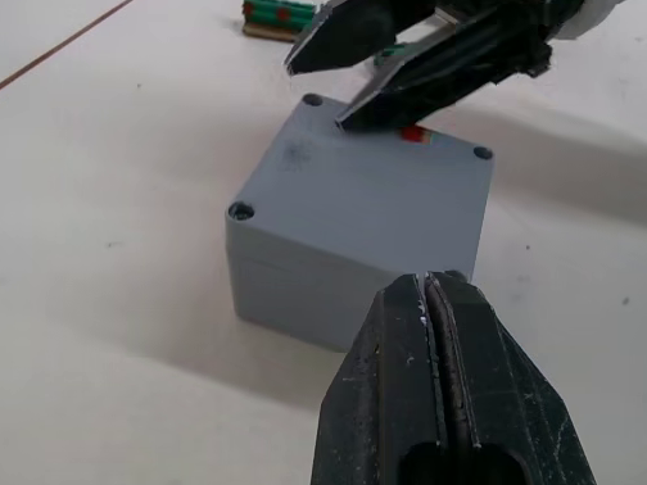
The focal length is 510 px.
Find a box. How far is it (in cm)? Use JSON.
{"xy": [340, 212], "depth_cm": 15.6}
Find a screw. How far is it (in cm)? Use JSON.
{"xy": [240, 211], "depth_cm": 15.2}
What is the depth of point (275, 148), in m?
0.167
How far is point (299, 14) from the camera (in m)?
0.290
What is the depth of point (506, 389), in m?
0.064
